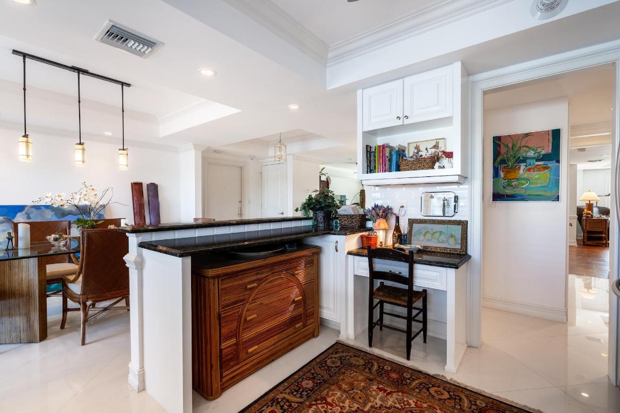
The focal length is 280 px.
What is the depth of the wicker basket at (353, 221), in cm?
282.4
